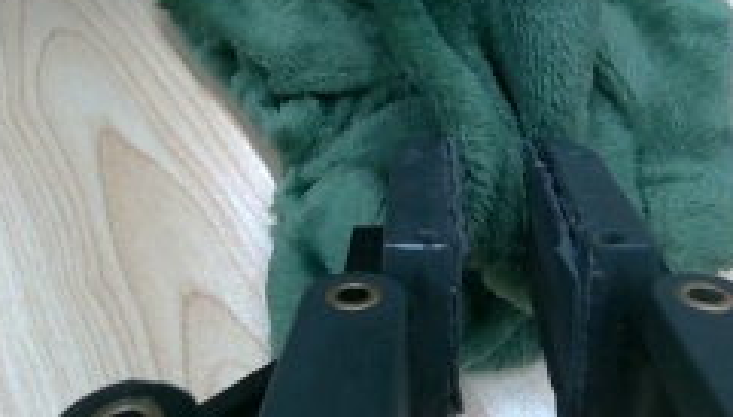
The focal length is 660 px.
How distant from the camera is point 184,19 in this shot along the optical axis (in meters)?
0.192

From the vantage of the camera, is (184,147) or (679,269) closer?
(679,269)

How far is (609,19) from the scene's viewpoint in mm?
140

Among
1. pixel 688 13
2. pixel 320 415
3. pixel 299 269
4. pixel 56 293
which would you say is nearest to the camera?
pixel 320 415

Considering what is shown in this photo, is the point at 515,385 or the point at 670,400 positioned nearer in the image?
the point at 670,400

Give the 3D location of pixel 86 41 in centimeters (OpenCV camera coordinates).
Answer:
(-8.5, -5.1, 20.6)

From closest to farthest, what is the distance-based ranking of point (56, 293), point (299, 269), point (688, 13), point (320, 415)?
1. point (320, 415)
2. point (299, 269)
3. point (688, 13)
4. point (56, 293)

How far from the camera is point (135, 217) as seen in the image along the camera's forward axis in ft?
0.591

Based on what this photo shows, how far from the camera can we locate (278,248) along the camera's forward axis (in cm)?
13.6

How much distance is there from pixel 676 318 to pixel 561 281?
0.018 m

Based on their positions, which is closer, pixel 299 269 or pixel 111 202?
pixel 299 269

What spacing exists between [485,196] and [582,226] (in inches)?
1.04

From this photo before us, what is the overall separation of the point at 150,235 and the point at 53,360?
0.116 ft

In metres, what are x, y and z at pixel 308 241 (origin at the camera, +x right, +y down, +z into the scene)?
(-0.010, 0.006, 0.128)

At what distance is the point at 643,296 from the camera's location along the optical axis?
0.230ft

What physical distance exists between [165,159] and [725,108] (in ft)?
0.470

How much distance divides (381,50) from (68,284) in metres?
0.097

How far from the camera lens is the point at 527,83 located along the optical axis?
0.104 m

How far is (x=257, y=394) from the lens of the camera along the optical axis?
70mm

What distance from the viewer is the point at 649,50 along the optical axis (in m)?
0.138

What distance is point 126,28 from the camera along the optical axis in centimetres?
20.8

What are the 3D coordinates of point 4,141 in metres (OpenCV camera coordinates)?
(-0.099, -0.019, 0.192)

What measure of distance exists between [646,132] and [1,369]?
15.5 centimetres
